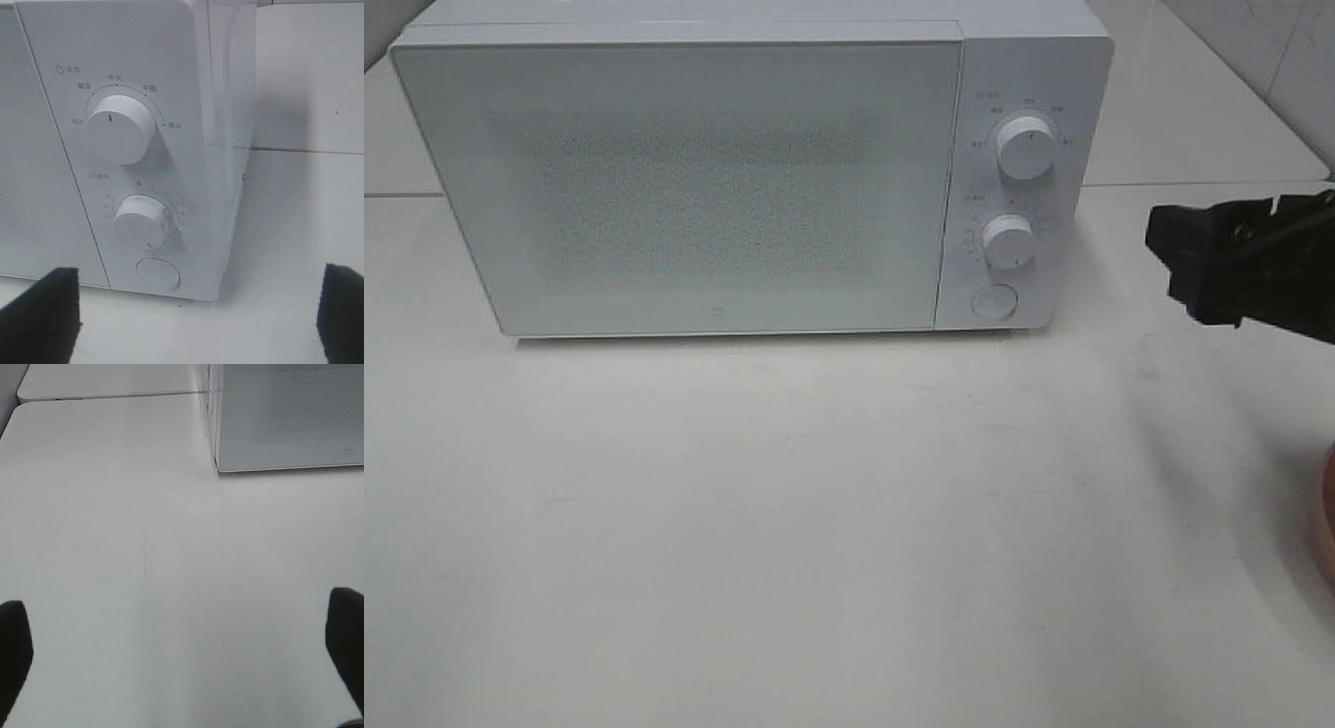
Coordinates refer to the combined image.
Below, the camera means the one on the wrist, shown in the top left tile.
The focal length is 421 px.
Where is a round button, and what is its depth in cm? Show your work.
Location: (157, 274)
Edges: (136, 267), (180, 278)
Apparent span = sqrt((180 - 136)**2 + (278 - 267)**2) = 45 px
True span ~ 3.6 cm
Distance = focal length * true span / apparent span = 421 * 3.6 / 45 = 33.7 cm
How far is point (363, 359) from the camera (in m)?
0.095
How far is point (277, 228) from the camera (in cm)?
42.9
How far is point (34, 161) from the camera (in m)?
0.287
